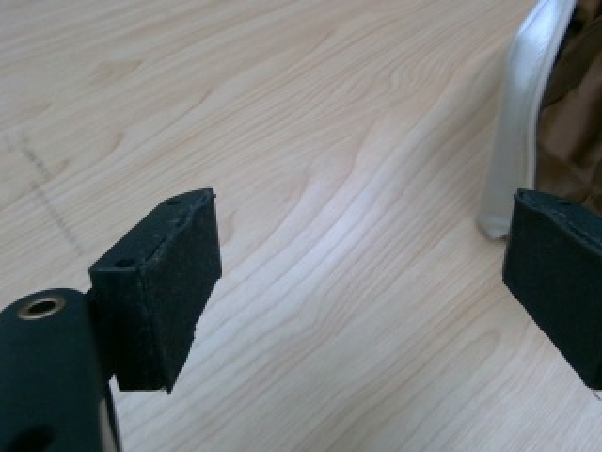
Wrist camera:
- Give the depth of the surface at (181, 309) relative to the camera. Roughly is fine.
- 9 cm.
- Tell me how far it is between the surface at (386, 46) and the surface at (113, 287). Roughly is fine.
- 29 cm.
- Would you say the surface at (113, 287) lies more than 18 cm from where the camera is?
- No.
